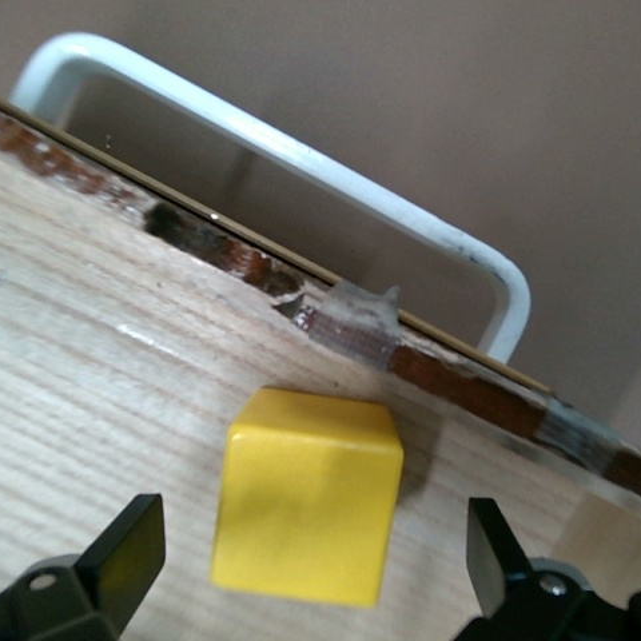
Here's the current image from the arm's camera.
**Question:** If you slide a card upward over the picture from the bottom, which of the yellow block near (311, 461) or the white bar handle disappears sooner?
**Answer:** The yellow block

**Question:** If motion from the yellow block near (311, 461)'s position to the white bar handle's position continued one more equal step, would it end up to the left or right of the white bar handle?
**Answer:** Left

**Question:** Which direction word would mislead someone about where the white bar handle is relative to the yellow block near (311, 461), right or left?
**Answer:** Right

